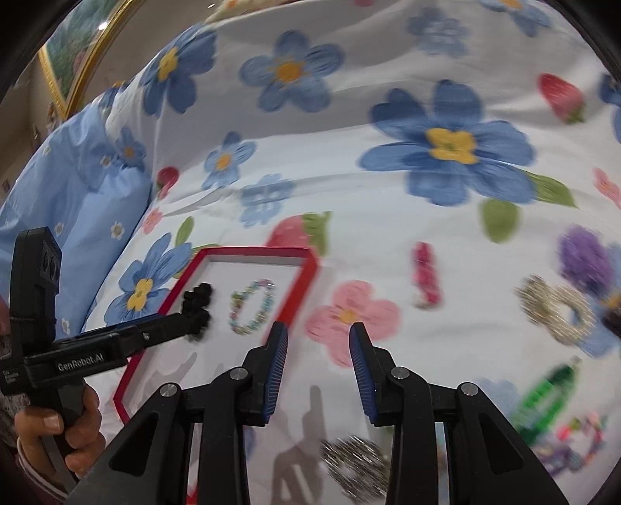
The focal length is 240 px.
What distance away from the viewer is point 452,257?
19.9cm

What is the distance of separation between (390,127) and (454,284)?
0.282 metres

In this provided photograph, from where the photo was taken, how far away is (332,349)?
19.7 centimetres

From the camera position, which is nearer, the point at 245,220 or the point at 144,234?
the point at 245,220

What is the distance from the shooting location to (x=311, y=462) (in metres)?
0.137

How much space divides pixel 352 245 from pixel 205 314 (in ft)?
0.632

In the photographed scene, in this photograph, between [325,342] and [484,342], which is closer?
[484,342]

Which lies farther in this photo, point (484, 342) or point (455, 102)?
point (455, 102)

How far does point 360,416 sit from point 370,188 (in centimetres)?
25.9

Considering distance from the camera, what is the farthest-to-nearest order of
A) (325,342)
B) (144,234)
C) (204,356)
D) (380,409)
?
(144,234) → (204,356) → (325,342) → (380,409)

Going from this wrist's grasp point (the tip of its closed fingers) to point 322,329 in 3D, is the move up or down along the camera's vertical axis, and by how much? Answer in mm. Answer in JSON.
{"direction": "down", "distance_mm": 21}

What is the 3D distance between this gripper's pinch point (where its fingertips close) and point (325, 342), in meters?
0.081

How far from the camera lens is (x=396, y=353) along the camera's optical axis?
172 millimetres

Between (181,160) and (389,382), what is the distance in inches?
25.09

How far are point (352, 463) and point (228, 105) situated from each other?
0.553 m

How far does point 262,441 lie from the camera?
0.516 ft

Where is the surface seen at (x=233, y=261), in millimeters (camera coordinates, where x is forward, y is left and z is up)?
(331, 119, 7)

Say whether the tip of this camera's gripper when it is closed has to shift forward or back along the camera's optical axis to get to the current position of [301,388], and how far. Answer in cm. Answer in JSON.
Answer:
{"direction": "forward", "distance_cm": 5.4}

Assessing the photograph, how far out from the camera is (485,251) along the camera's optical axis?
0.188 m

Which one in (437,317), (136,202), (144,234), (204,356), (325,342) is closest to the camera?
(437,317)

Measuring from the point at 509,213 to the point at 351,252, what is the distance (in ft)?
0.616

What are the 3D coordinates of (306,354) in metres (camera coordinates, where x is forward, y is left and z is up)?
(0.203, 0.008, -0.078)

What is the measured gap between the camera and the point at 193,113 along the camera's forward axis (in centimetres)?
38.8

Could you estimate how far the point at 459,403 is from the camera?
0.193 feet

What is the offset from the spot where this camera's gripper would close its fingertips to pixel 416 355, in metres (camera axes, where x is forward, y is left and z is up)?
(0.035, -0.077, -0.032)

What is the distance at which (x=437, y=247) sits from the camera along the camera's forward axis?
0.693 ft

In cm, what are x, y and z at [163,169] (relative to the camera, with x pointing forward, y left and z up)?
(52.6, 42.1, 26.7)
